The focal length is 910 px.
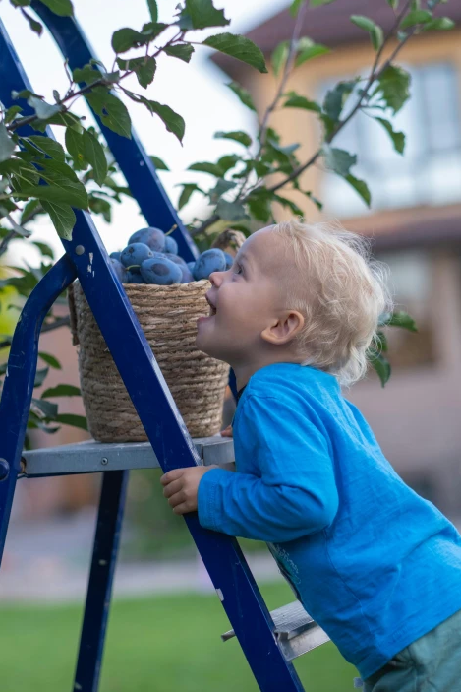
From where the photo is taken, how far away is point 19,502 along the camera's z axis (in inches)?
565

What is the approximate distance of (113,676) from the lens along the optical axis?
5.28 m

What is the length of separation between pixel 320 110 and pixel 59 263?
0.87 meters

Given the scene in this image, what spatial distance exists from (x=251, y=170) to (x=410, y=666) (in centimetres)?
115

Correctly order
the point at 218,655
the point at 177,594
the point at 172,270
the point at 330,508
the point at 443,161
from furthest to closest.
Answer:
the point at 443,161 → the point at 177,594 → the point at 218,655 → the point at 172,270 → the point at 330,508

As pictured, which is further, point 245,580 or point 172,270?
point 172,270

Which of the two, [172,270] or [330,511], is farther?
[172,270]

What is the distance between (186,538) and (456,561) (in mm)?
8632

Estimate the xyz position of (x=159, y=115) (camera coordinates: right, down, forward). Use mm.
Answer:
(-107, -349, 1378)

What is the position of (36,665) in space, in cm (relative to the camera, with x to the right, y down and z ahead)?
(-120, 198, 563)

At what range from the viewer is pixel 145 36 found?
1.27 metres

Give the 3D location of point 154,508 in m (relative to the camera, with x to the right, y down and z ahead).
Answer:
(-0.84, 1.81, 10.14)

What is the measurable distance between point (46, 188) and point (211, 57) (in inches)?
410

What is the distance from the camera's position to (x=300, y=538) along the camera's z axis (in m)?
1.39

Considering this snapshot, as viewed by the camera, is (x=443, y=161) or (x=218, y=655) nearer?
(x=218, y=655)

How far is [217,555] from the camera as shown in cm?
138

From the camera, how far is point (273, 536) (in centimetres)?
135

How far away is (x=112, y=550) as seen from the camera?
184 cm

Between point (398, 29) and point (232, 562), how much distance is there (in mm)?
1318

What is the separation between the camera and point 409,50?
11195 millimetres

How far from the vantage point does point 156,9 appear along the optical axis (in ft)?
4.50

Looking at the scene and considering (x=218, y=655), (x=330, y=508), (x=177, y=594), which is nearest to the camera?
(x=330, y=508)

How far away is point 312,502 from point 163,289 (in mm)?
486
